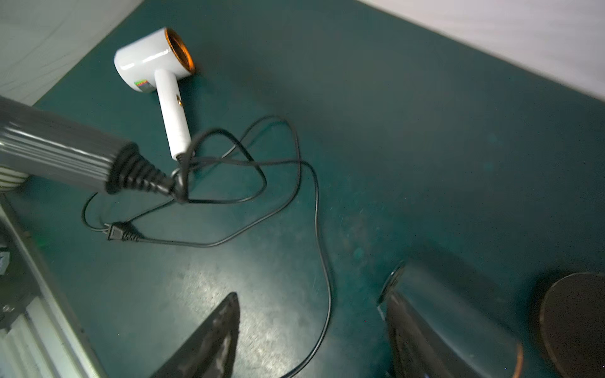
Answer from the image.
By my estimate, the white hair dryer at (163,65) is 394 millimetres from the camera.
From the lens, pixel (418,107) is about 363 millimetres away.
Between pixel (341,133) and pixel (333,358), the one lying at greater depth is pixel (341,133).
